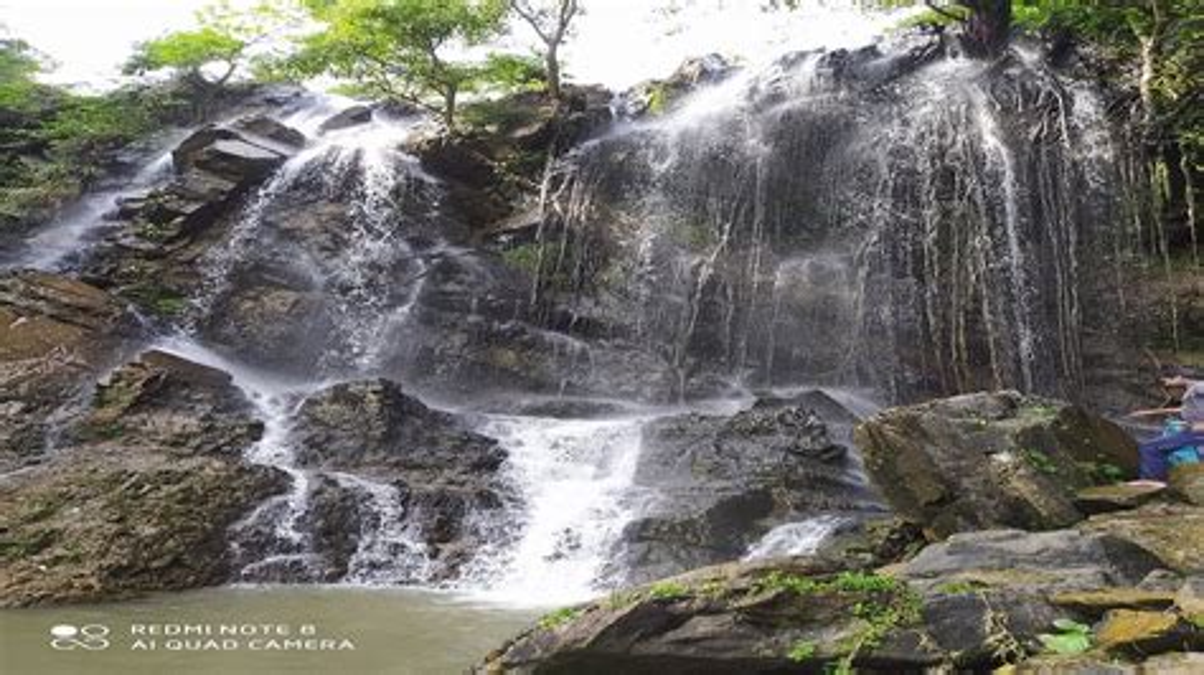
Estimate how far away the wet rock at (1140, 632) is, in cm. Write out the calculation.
Opposite edges: (1094, 632), (1199, 636)
Actual size ≈ 39.9 cm
Size in pixels = √((1199 - 1094)² + (636 - 632)²) = 105 px
Focal length ≈ 970 px
Distance from the camera = focal length × actual size / size in pixels = 970 × 39.9 / 105 = 368.6 cm
